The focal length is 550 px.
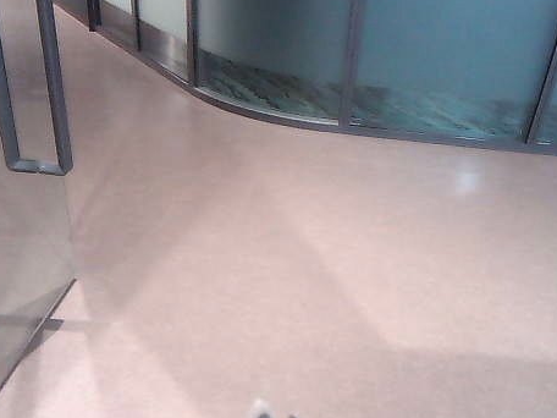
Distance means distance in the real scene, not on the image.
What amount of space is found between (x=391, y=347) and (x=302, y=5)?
164.9 cm

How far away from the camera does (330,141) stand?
249.7 cm

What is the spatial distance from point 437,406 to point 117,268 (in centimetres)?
91.5

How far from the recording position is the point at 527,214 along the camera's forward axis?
199.5cm

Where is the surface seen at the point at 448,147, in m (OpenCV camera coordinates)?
(0.796, -0.289, 2.537)

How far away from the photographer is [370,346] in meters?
1.339

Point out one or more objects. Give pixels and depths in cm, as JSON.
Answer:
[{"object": "pink floor", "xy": [417, 276], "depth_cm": 160.6}]

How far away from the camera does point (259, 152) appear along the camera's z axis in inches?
91.36

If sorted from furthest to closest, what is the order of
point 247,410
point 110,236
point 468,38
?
point 468,38 → point 110,236 → point 247,410

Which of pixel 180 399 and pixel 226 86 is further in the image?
pixel 226 86

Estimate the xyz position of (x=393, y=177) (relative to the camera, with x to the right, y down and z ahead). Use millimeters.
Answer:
(463, -126, 2196)

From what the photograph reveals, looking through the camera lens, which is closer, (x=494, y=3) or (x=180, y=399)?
(x=180, y=399)

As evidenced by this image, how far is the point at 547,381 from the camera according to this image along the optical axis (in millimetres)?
1267

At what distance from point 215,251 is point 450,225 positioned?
2.672 ft

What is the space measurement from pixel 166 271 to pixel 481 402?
0.882m

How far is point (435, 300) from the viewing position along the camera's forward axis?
1.516 m

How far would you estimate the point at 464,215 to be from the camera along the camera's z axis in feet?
6.410

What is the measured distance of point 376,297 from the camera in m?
1.513
